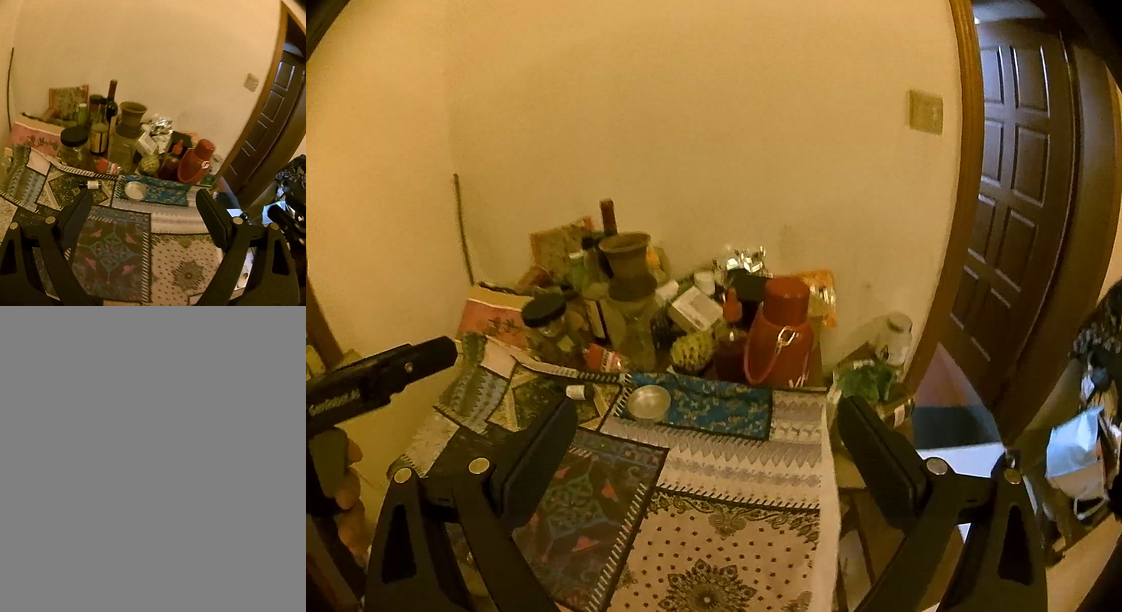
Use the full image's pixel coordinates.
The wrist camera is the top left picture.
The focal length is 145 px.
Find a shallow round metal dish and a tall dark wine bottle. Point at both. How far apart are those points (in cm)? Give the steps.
Shallow round metal dish: pixel (135, 191), depth ≈ 45.1 cm
Tall dark wine bottle: pixel (111, 106), depth ≈ 50.0 cm
Offset across the image ≈ 30.5 cm
Depth offset = 50.0 − 45.1 = 4.9 cm
Straight-line distance = √(offset across the image² + depth offset²) = √(30.5² + 4.9²) = 30.9 cm
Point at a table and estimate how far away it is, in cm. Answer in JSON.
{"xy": [174, 224], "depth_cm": 39.0}
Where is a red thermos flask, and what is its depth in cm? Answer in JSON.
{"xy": [196, 162], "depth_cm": 44.4}
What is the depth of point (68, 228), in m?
0.068
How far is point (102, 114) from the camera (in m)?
0.466
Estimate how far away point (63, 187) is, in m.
0.398
